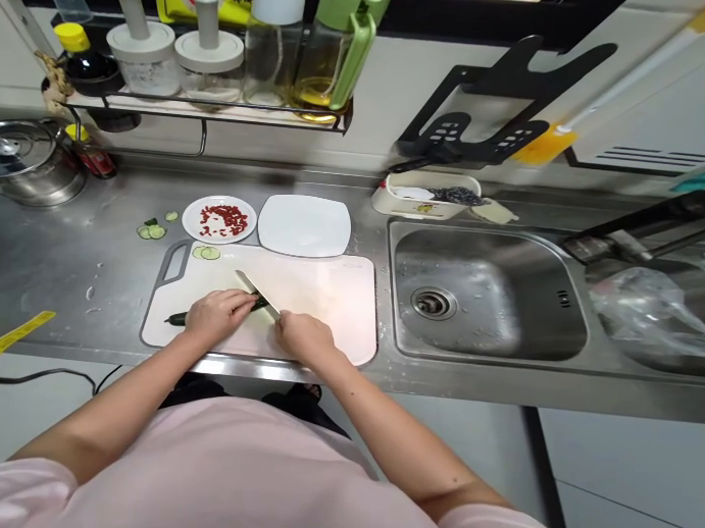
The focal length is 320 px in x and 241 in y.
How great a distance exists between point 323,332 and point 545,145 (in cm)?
53.2

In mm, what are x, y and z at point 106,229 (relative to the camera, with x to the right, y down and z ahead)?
(-478, -91, 535)

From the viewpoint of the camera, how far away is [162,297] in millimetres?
494

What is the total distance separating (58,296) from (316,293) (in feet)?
1.530

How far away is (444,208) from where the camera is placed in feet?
2.395

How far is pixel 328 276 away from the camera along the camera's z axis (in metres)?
0.619

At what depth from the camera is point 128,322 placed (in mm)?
468

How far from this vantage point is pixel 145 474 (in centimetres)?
19.4

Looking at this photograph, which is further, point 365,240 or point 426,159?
point 365,240

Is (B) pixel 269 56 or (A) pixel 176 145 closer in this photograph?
(B) pixel 269 56

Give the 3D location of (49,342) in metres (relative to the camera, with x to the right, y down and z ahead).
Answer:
(-0.491, 0.179, 0.420)

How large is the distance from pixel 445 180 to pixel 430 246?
0.219 m

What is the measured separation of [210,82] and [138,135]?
27.7 centimetres

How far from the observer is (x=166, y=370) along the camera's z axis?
363mm

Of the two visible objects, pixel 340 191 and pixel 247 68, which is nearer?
pixel 247 68

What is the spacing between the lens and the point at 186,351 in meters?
0.398

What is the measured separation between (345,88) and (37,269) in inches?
24.73

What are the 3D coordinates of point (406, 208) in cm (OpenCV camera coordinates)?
(10.1, -14.9, 71.8)

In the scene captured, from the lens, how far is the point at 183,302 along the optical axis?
0.497 m

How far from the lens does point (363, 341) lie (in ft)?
1.904

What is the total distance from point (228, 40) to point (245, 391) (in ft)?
3.788
